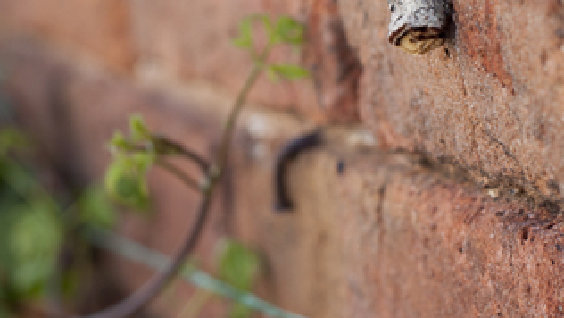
the green leaf @ [36, 247] z-depth - 39.3 cm.
width of the green leaf @ [36, 247] - 1.6 cm.
the green leaf @ [36, 247] longest visible dimension - 2.9 cm.
